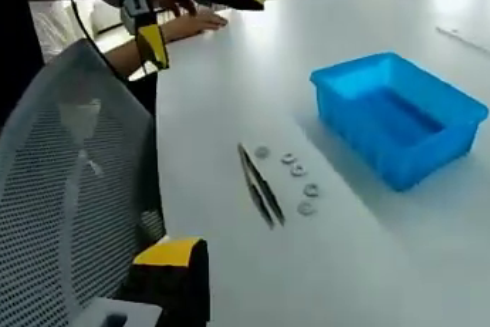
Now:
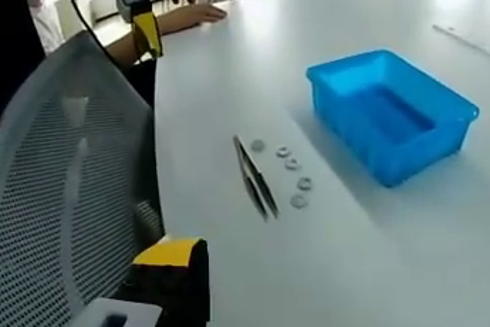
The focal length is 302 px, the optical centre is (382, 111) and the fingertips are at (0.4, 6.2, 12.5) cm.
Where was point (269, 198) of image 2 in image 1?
[275, 206]
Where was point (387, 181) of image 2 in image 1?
[397, 185]
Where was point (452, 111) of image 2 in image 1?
[461, 112]
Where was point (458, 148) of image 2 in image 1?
[467, 150]
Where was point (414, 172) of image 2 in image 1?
[424, 175]
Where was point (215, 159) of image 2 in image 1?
[218, 167]
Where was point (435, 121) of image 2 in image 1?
[444, 123]
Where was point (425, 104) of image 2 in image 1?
[433, 106]
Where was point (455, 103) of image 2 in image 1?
[464, 104]
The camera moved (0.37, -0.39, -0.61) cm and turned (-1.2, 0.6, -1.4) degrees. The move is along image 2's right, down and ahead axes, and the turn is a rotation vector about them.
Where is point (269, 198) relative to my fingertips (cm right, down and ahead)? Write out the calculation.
Same point in image 1: (275, 206)
Lens distortion: too large to triangulate
Depth by eye ≈ 24.9 cm
Right of the camera ≈ -10.1 cm
Down from the camera ≈ 7.9 cm
Offset = (right, down, depth) - fingertips = (-10.1, 7.9, 24.9) - (0.4, 6.2, 12.5) = (-10.5, 1.7, 12.4) cm
Would closing now pinch that exact spot? no
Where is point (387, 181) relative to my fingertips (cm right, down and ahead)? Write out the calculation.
Same point in image 1: (397, 185)
Lens distortion: small
With the camera's turn undone = (397, 185) rotated by (1.2, -0.6, 1.4) degrees = (392, 179)
Shift in x = 392 - 387 = 5 px, too small to triangulate
Depth by eye ≈ 27.0 cm
Right of the camera = (x - centre x) × depth / focal length = (387 - 382) × 27.0 / 302 = 0.4 cm
Down from the camera = (y - centre y) × depth / focal length = (181 - 111) × 27.0 / 302 = 6.3 cm
Offset = (right, down, depth) - fingertips = (0.4, 6.3, 27.0) - (0.4, 6.2, 12.5) = (0.0, 0.1, 14.5) cm
Would closing now pinch that exact spot? no
